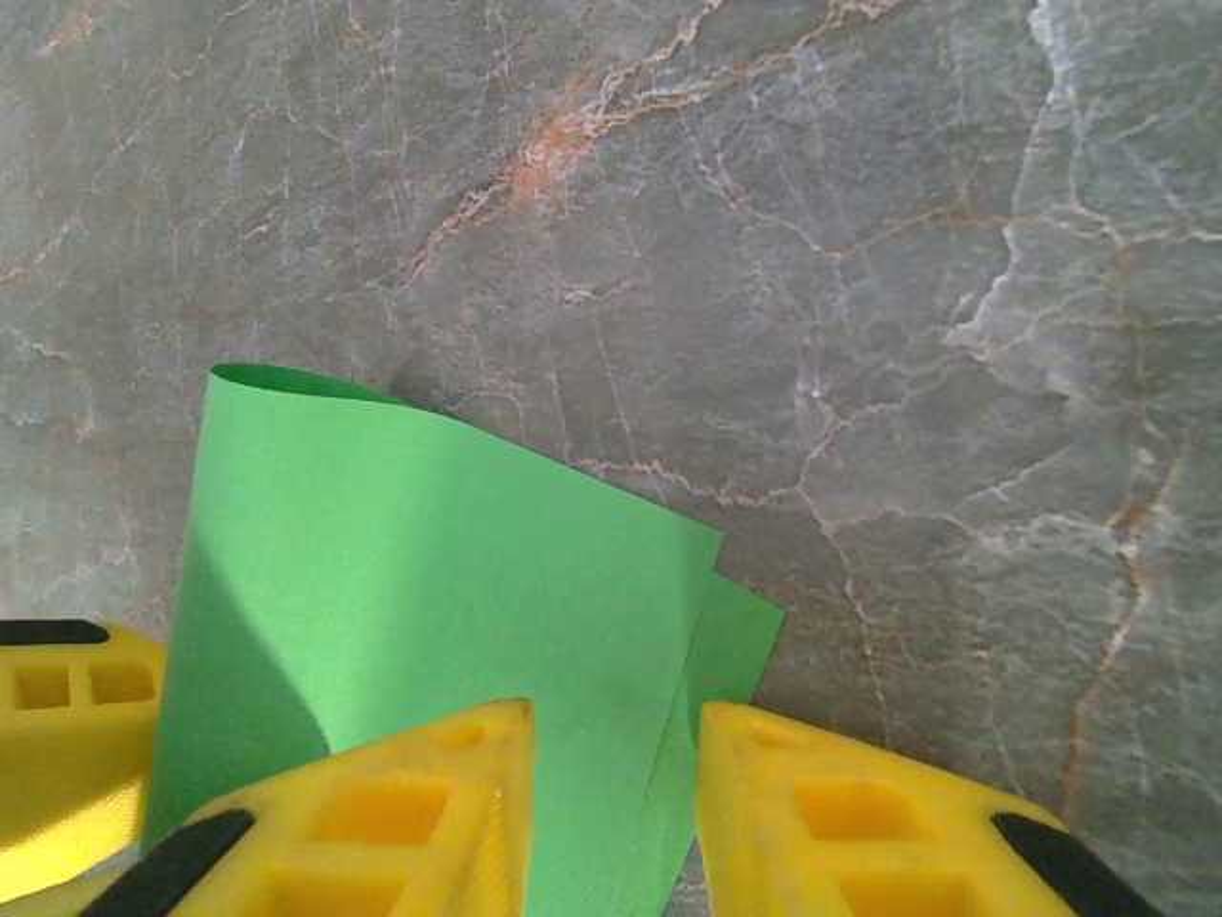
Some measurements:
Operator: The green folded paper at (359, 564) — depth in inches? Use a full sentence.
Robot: The depth at the green folded paper at (359, 564) is 4.7 in.
